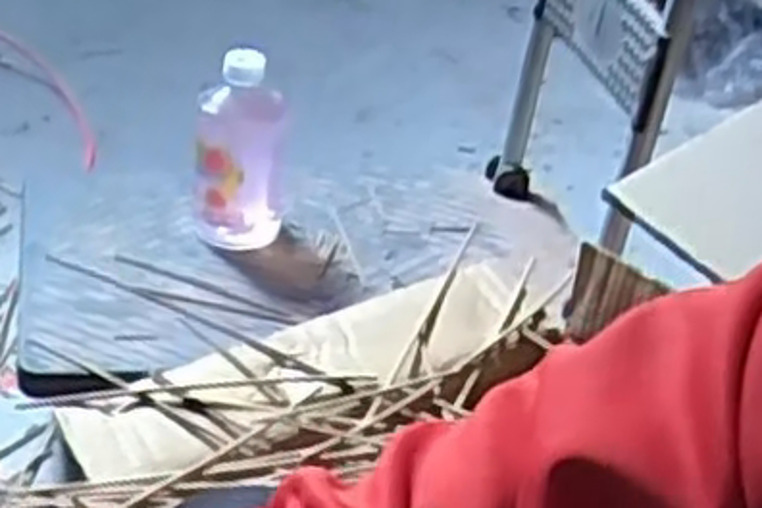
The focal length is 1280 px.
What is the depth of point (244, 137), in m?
1.25
